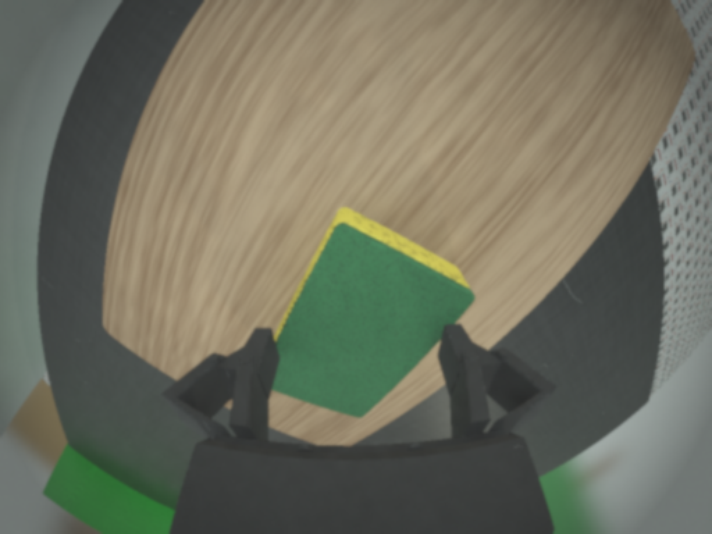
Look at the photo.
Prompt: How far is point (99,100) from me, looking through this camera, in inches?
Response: approx. 3.7 inches

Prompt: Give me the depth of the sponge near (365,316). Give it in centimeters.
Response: approx. 12.4 centimeters

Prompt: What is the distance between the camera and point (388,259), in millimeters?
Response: approx. 111 millimeters

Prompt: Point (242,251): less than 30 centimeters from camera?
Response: yes

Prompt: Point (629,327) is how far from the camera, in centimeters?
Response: approx. 17.8 centimeters

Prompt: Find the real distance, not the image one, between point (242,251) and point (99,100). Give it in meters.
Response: approx. 0.135 meters

